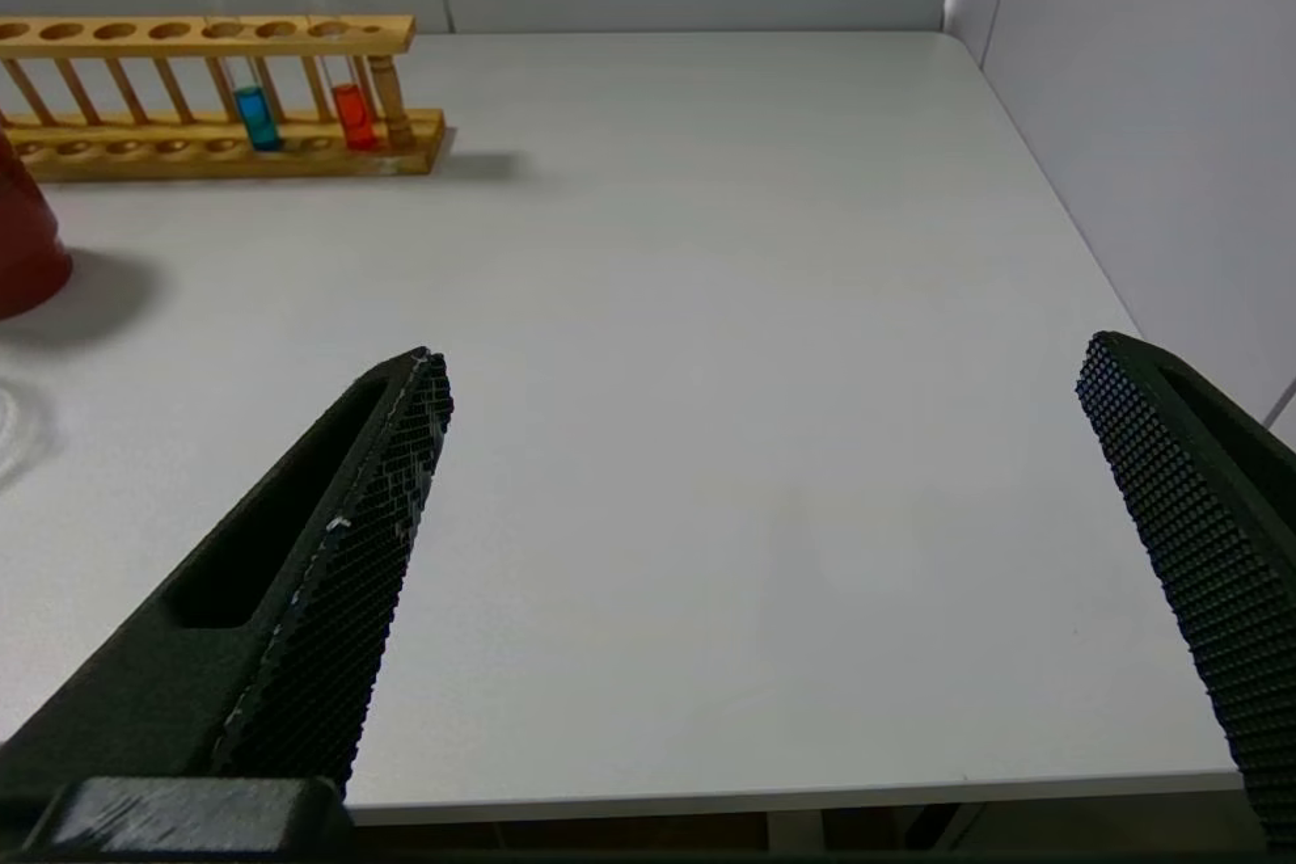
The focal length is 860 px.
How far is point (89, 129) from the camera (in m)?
0.54
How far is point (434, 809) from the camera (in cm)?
26.5
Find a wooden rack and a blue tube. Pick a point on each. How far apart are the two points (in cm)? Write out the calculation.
Wooden rack: at (172, 140), depth ≈ 53.5 cm
Blue tube: at (253, 105), depth ≈ 50.9 cm
Gap in the image plane ≈ 6.7 cm
Depth gap = 53.5 - 50.9 = 2.6 cm
Distance = sqrt(gap in the image plane^2 + depth gap^2) = sqrt(6.7^2 + 2.6^2) = 7.2 cm
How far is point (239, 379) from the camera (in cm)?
40.5
